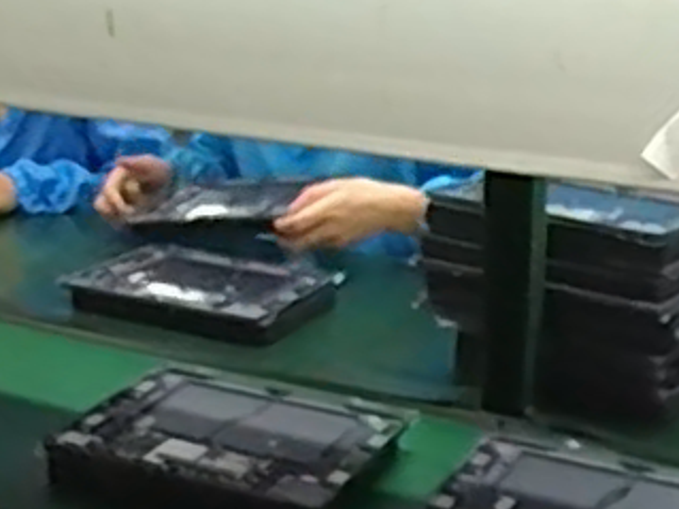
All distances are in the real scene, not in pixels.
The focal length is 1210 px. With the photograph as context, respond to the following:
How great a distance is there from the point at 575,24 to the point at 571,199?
0.899 metres

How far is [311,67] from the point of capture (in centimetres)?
30.5

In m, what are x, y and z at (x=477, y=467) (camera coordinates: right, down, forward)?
(0.109, 0.166, 0.960)

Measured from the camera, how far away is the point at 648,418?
1.049 metres

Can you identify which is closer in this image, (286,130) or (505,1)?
(505,1)

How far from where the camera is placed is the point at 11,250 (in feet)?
5.350

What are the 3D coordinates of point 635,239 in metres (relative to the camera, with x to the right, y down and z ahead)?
(0.254, -0.013, 1.029)

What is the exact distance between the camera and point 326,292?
134.4 centimetres

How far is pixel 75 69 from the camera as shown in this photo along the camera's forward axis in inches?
13.26

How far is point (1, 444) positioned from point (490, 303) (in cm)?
50.3

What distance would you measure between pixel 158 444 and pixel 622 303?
40.1cm

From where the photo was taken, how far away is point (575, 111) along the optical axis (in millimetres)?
274

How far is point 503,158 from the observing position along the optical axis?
284mm

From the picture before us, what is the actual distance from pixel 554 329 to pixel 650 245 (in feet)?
0.362

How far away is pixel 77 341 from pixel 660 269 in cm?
60.0

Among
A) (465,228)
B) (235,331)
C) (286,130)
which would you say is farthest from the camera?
(235,331)

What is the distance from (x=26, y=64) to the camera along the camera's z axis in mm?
346

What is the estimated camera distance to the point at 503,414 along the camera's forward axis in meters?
1.069

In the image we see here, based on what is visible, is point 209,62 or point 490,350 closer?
point 209,62

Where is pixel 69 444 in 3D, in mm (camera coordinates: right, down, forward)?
(-215, 150, 1000)

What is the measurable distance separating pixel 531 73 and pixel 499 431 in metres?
0.774

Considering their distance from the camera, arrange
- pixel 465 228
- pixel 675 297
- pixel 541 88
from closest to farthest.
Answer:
pixel 541 88, pixel 675 297, pixel 465 228
